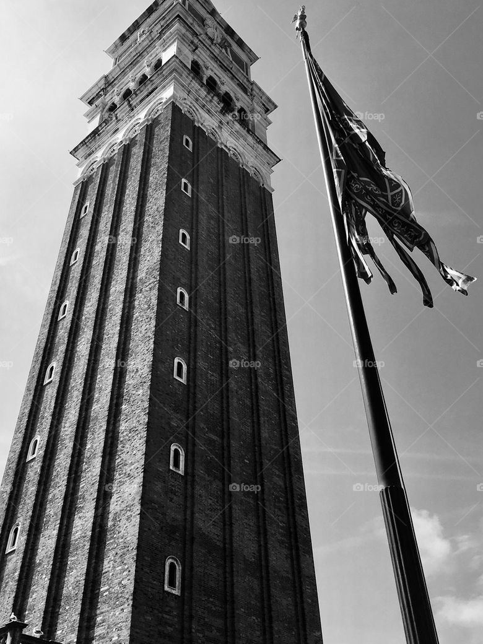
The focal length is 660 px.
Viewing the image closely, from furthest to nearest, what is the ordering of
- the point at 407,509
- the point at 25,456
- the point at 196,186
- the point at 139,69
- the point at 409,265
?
the point at 139,69 > the point at 196,186 > the point at 25,456 > the point at 409,265 > the point at 407,509

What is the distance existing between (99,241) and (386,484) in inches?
1072

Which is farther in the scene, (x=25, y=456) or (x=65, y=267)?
(x=65, y=267)

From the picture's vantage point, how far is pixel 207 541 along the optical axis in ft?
68.9

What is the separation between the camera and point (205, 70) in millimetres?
40921

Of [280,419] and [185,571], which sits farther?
[280,419]

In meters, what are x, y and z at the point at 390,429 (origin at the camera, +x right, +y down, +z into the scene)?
(1.76, 1.27, 7.77)

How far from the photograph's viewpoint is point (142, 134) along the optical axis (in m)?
35.5

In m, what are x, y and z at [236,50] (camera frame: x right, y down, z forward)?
(-0.38, -19.59, 47.51)

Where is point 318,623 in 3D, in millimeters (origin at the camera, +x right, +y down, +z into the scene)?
(2716, 10640, 23073)

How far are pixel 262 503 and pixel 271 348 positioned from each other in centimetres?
846

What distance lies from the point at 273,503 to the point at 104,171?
2154 centimetres

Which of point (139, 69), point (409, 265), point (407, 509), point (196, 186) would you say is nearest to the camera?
point (407, 509)

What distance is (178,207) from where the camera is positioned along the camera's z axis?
98.6ft

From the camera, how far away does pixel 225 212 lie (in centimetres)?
3360

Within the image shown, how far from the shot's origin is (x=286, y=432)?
2800 cm

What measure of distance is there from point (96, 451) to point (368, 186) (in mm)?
14830

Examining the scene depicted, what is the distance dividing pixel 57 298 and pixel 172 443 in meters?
12.9

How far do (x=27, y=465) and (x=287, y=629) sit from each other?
37.0 feet

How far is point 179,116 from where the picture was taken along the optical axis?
114 feet

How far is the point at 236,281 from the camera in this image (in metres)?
31.4

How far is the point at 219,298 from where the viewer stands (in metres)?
29.5
